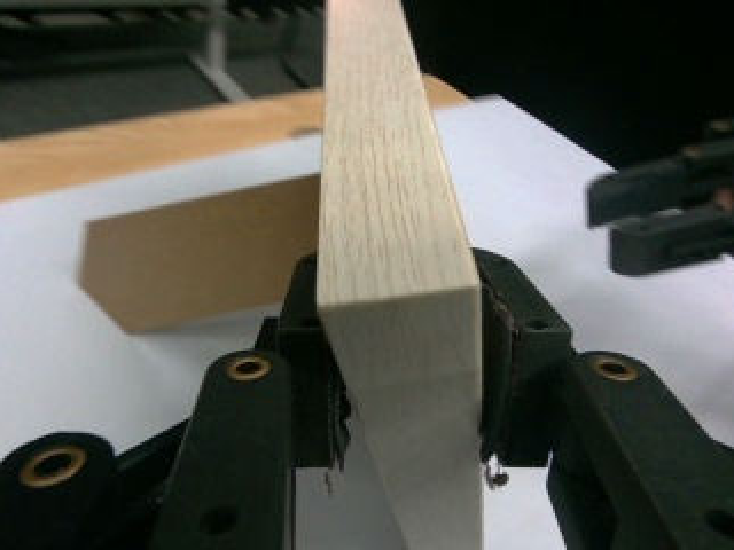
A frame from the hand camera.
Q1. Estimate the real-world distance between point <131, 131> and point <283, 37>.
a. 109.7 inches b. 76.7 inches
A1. b. 76.7 inches

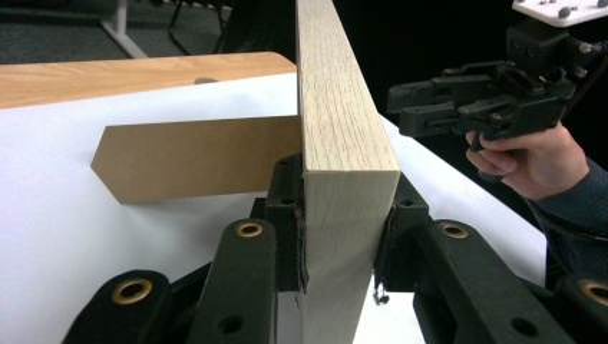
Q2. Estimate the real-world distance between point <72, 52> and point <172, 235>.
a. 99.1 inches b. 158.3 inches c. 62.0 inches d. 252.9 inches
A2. c. 62.0 inches

